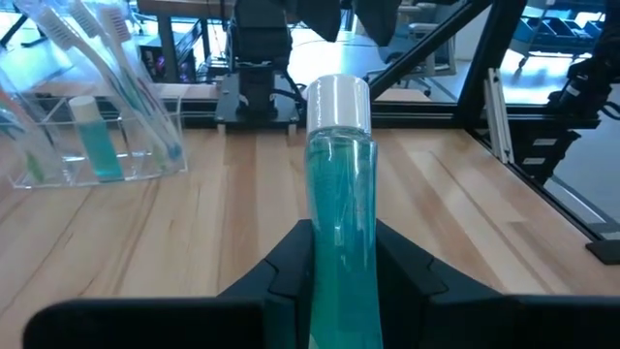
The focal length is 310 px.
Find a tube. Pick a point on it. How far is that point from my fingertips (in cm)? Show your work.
Where the fingertips would meet: at (341, 232), depth ≈ 11.0 cm
Tube: at (338, 241), depth ≈ 9.0 cm
Ahead = object depth − fingertip depth = 9.0 − 11.0 = -2.0 cm
Right of the fingertips ≈ -0.3 cm
Down from the fingertips ≈ -0.1 cm
Distance = √(ahead² + right² + down²) = √((-2.0)² + (-0.3)² + (-0.1)²) = 2.0 cm
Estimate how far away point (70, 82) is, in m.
0.574
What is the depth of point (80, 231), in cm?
29.9
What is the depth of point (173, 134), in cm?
36.7
